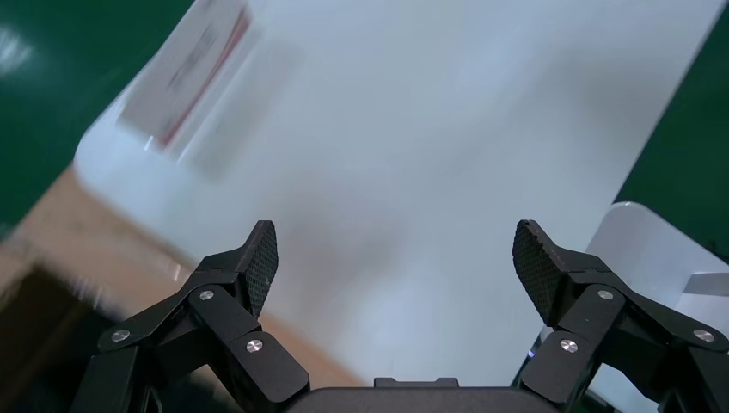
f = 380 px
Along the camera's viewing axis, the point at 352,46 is 18.2 in out.
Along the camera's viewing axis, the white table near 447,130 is 18.6 in out.
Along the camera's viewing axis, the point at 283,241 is 16.8 in out.
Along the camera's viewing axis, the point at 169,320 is 4.0 in out.
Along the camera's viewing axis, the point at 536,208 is 18.9 in out.
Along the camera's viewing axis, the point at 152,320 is 3.9 in out.
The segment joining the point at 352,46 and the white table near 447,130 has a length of 6.2 in.
